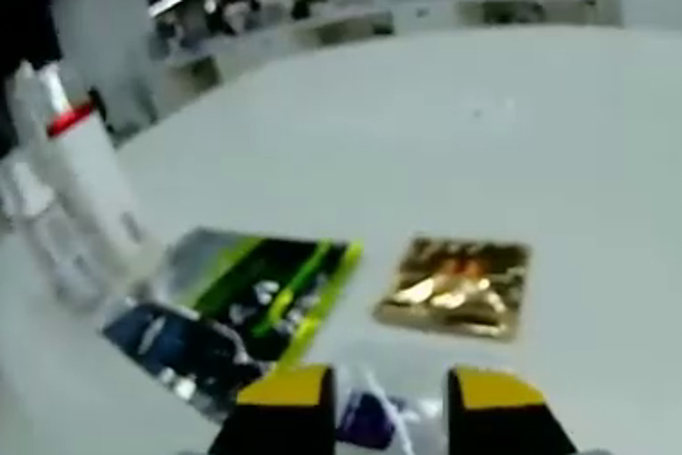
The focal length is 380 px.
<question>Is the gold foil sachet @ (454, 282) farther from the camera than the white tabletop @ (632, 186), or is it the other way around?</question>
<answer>the white tabletop</answer>
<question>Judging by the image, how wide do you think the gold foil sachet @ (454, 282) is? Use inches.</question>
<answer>approximately 2.5 inches</answer>
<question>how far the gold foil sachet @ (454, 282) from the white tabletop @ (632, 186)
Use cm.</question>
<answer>approximately 14.0 centimetres</answer>
